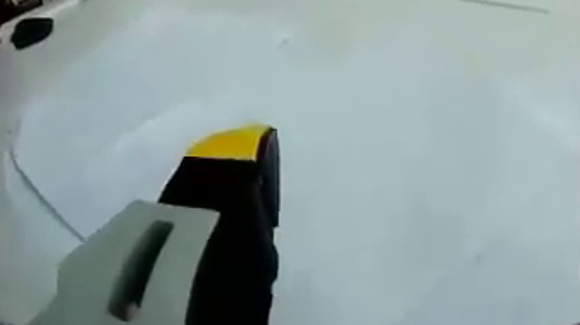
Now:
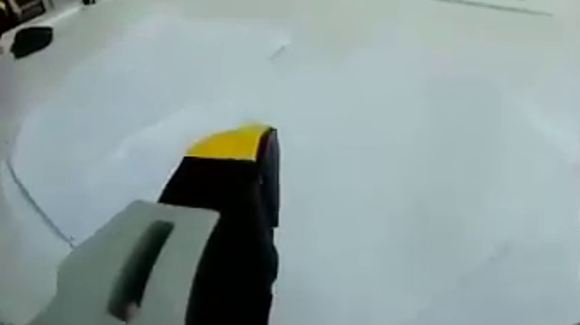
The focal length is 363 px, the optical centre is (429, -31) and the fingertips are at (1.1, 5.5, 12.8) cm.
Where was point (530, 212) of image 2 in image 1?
[528, 210]
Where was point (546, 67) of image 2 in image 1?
[545, 64]
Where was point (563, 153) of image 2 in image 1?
[562, 149]
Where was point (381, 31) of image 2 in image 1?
[383, 26]
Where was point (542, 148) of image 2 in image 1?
[542, 146]
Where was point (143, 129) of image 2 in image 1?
[144, 122]
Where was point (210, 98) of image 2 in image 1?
[211, 93]
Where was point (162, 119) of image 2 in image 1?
[163, 112]
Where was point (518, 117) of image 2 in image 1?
[519, 112]
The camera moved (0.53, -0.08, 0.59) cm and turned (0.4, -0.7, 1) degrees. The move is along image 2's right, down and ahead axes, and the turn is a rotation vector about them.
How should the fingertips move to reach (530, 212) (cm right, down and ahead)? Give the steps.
In image 1: (528, 210)
Lens distortion: too large to triangulate
Depth by eye ≈ 14.0 cm
Right of the camera ≈ 4.9 cm
Down from the camera ≈ 11.6 cm
Offset = (right, down, depth) - fingertips = (4.9, 11.6, 14.0) - (1.1, 5.5, 12.8) = (3.8, 6.1, 1.2) cm
Between the fingers? no
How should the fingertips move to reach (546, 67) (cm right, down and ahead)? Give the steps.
In image 1: (545, 64)
Lens distortion: small
Corrected for the turn = (545, 64) rotated by (-0.4, 0.7, -1) degrees = (552, 65)
Shift in x = 552 - 546 = 6 px, too small to triangulate
Depth by eye ≈ 25.4 cm
Right of the camera ≈ 8.7 cm
Down from the camera ≈ 7.4 cm
Offset = (right, down, depth) - fingertips = (8.7, 7.4, 25.4) - (1.1, 5.5, 12.8) = (7.6, 1.9, 12.6) cm
Between the fingers? no
